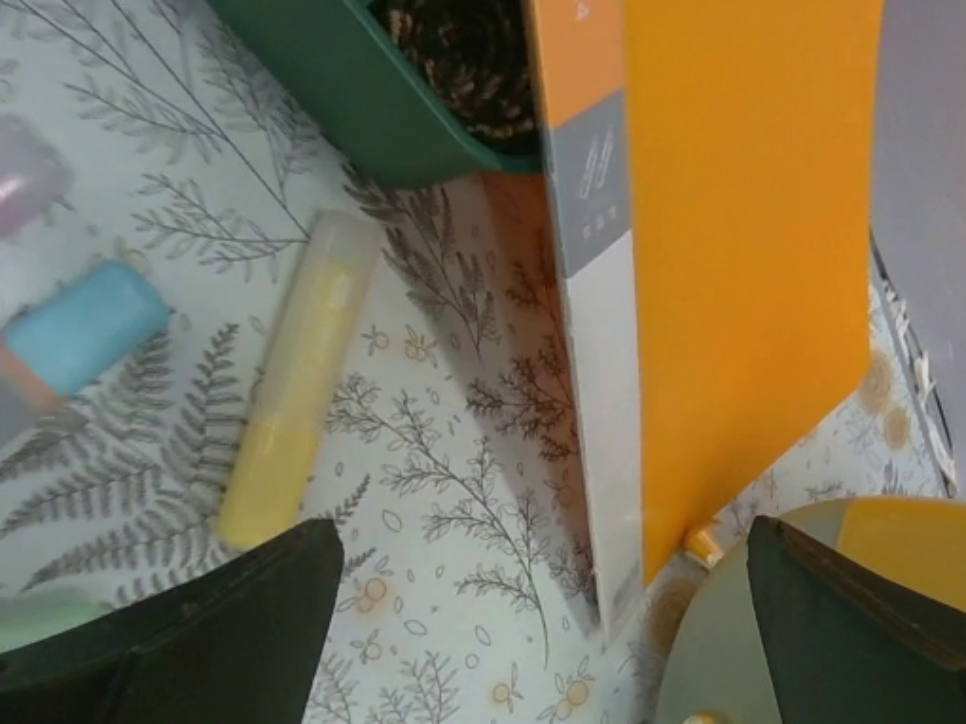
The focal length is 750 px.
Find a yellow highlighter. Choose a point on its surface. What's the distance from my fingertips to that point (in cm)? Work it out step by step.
Where the fingertips would meet: pixel (541, 534), depth ≈ 14.9 cm
Yellow highlighter: pixel (285, 431), depth ≈ 24.4 cm
Ahead = object depth - fingertip depth = 24.4 - 14.9 = 9.5 cm
Right of the fingertips ≈ -8.5 cm
Down from the fingertips ≈ -2.2 cm
Straight-line distance = √(ahead² + right² + down²) = √(9.5² + (-8.5)² + (-2.2)²) = 12.9 cm
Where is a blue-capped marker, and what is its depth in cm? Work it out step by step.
Pixel: (69, 340)
Edge pixels: (4, 329), (58, 402)
Size in the image = √((58 - 4)² + (402 - 329)²) = 91 px
Physical size ≈ 2.3 cm
Distance = focal length × physical size / size in the image = 750 × 2.3 / 91 = 19.0 cm
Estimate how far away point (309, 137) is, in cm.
25.7
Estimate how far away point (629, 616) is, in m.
0.357
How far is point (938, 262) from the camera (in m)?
0.459
